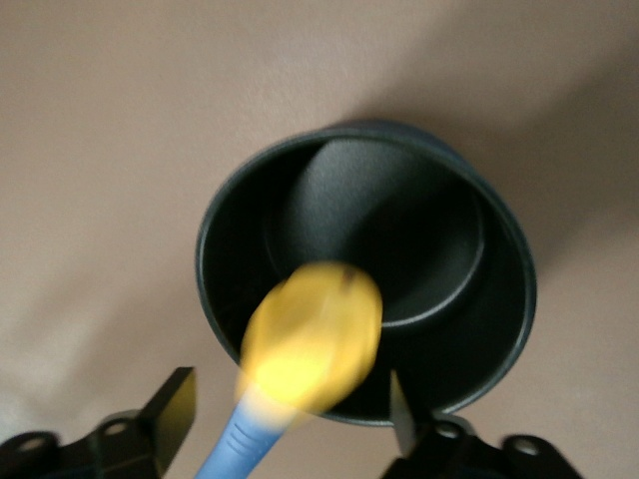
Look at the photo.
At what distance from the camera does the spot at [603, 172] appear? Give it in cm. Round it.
22 cm
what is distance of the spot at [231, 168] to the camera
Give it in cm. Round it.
27 cm
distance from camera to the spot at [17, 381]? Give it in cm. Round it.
44 cm
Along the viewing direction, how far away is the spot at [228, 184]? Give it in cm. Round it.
19 cm
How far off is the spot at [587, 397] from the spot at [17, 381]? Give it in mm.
570 mm
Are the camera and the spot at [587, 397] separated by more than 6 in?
yes
